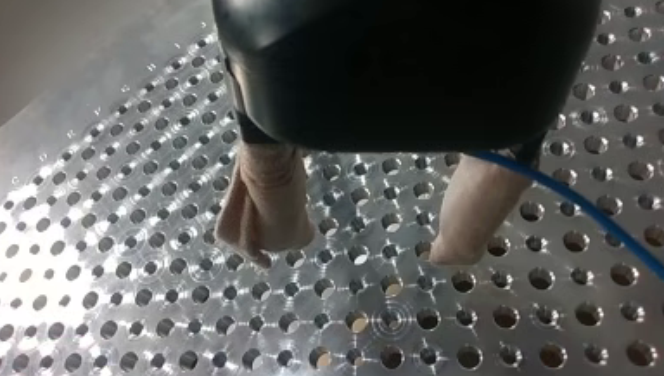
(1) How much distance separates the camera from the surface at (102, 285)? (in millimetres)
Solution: Close to 249 millimetres.
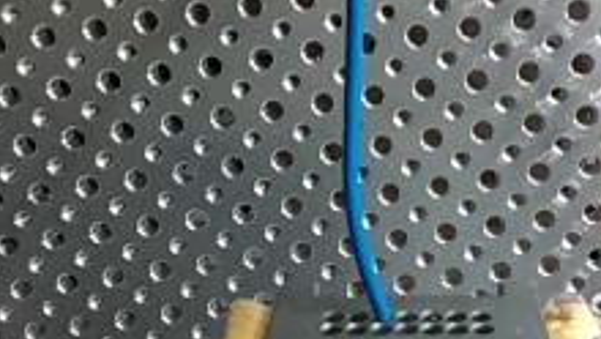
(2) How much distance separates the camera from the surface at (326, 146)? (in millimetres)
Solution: Close to 332 millimetres.
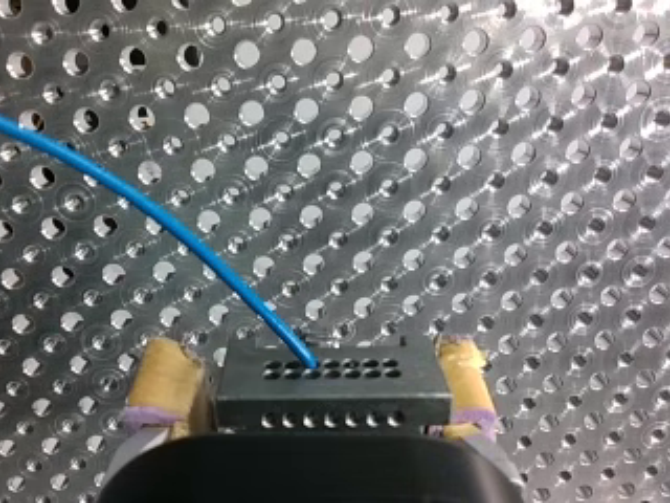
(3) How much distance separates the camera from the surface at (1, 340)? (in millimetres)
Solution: Close to 259 millimetres.
